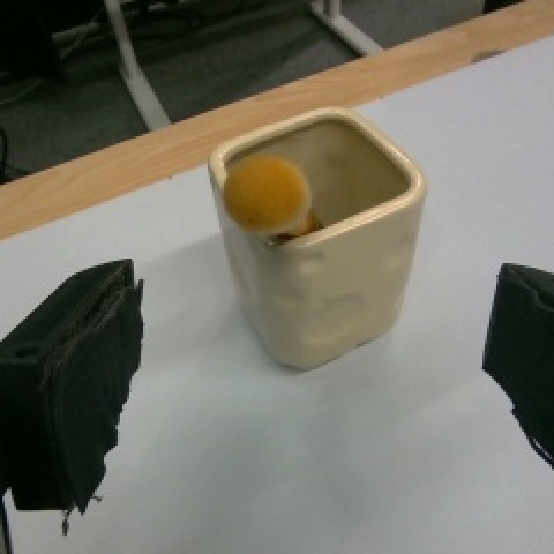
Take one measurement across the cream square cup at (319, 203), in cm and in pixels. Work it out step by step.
True size ≈ 12.3 cm
Edges: (291, 118), (365, 341)
Size in pixels = √((365 - 291)² + (341 - 118)²) = 235 px
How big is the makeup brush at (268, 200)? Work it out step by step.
True size ≈ 2.9 cm
Edges: (256, 154), (278, 237)
Size in pixels = √((278 - 256)² + (237 - 154)²) = 86 px
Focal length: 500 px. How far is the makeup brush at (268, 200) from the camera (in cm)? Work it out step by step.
Distance from the camera = focal length · true size / size in pixels = 500 · 2.9 / 86 = 16.9 cm
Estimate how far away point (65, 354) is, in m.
0.070
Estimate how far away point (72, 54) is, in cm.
182.4
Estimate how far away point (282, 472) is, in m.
0.248
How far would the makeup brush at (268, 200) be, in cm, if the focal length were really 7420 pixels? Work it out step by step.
Distance from the camera = focal length · true size / size in pixels = 7420 · 2.9 / 86 = 250.2 cm
